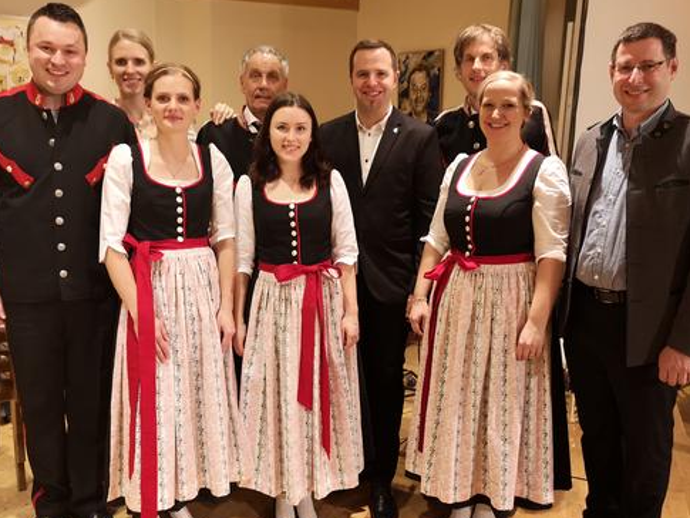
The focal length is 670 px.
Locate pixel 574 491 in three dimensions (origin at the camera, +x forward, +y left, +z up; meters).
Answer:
(2.89, -0.99, -1.00)

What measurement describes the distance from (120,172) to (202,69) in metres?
3.18

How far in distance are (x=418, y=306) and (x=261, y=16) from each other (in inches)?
141

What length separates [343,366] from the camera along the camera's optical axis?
2.39 metres

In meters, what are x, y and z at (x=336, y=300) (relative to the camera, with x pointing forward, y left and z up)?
(2.37, 0.03, -0.15)

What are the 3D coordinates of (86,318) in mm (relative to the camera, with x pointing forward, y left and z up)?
(2314, 903, -206)

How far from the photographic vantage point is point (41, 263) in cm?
221

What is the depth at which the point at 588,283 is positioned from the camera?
2066 millimetres

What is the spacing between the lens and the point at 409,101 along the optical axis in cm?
507

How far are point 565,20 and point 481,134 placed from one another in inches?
85.8

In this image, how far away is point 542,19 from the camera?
419cm

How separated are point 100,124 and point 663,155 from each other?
1792 millimetres

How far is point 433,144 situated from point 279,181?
61 cm

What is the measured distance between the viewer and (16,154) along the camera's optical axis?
2179 millimetres

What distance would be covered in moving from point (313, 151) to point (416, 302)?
25.3 inches

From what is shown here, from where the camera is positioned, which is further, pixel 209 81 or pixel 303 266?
pixel 209 81

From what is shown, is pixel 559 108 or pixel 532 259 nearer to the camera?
pixel 532 259

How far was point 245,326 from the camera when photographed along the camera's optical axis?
2418 mm

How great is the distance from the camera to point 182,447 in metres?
2.22

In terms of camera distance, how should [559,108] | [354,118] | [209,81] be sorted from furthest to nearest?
[209,81], [559,108], [354,118]

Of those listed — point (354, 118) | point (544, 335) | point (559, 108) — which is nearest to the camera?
point (544, 335)

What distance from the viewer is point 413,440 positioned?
2.40m
